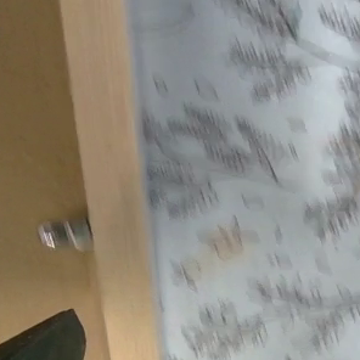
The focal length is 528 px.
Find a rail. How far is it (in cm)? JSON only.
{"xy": [106, 202], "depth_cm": 15.5}
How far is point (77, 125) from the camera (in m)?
0.146
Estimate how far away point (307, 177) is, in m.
0.165
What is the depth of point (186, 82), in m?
0.151
